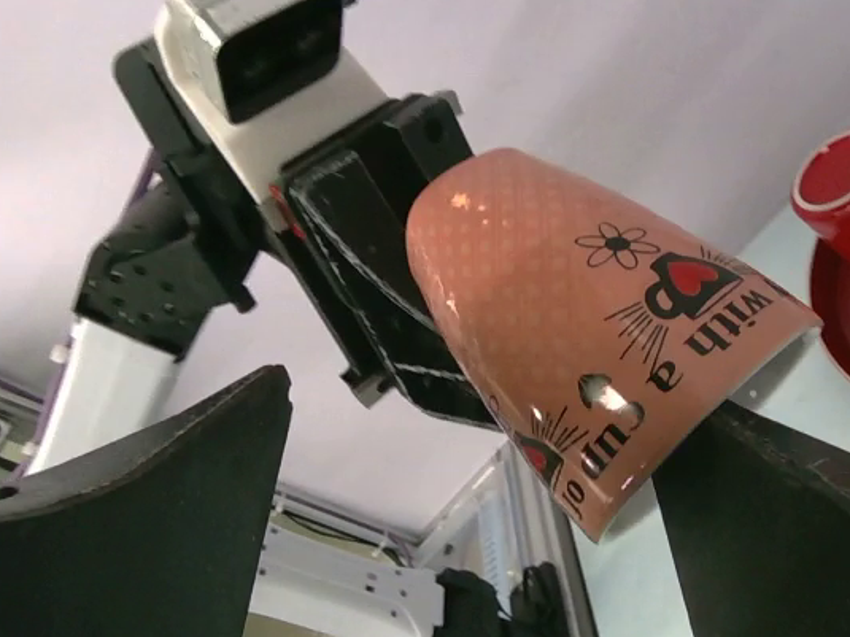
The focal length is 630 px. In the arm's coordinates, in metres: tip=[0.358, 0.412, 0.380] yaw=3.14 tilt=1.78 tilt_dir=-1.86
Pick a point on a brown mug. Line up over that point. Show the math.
Brown mug: at (598, 328)
Where the gripper would land: right of the image
Offset right in the image: about 0.039 m, after correcting for the viewing angle (in raw pixels, the point is left of the landing spot)
Offset up in the image: about -0.029 m
Image right, in the arm's axes = (cos(yaw), sin(yaw)) = (cos(3.14), sin(3.14)) = (-1.000, 0.002)
Image up, in the arm's axes = (-sin(yaw), cos(yaw)) = (-0.002, -1.000)
Move = offset right * image right + offset up * image up = 0.039 * (-1.000, 0.002) + (-0.029) * (-0.002, -1.000) = (-0.039, 0.029) m
Target = tip + move = (0.358, 0.412) + (-0.039, 0.029) = (0.319, 0.441) m
Distance to move = sqrt((-0.039)^2 + 0.029^2) = 0.049 m
Lined up before moving (within 0.02 m)? 0.049 >= 0.02, so no
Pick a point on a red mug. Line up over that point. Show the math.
Red mug: at (849, 188)
Where the gripper would land: right of the image
Offset right in the image: about 0.111 m, after correcting for the viewing angle (in raw pixels, the point is left of the landing spot)
Offset up in the image: about 0.292 m
Image right, in the arm's axes = (cos(yaw), sin(yaw)) = (cos(3.14), sin(3.14)) = (-1.000, 0.002)
Image up, in the arm's axes = (-sin(yaw), cos(yaw)) = (-0.002, -1.000)
Move = offset right * image right + offset up * image up = 0.111 * (-1.000, 0.002) + 0.292 * (-0.002, -1.000) = (-0.112, -0.292) m
Target = tip + move = (0.358, 0.412) + (-0.112, -0.292) = (0.246, 0.120) m
Distance to move = sqrt((-0.112)^2 + (-0.292)^2) = 0.313 m
Lined up before moving (within 0.02 m)? 0.313 >= 0.02, so no
